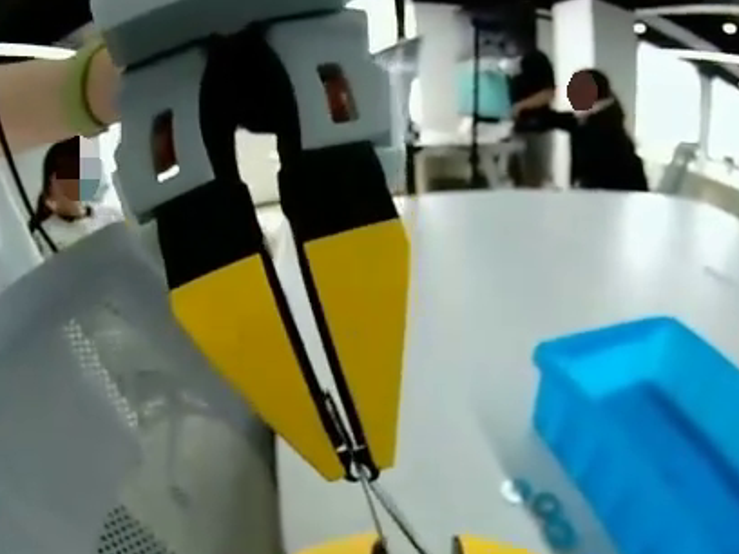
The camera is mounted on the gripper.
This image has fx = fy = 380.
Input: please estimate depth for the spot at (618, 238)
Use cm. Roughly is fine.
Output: 51 cm.
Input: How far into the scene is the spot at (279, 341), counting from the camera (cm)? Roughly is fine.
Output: 7 cm.
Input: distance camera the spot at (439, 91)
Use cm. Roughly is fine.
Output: 384 cm.
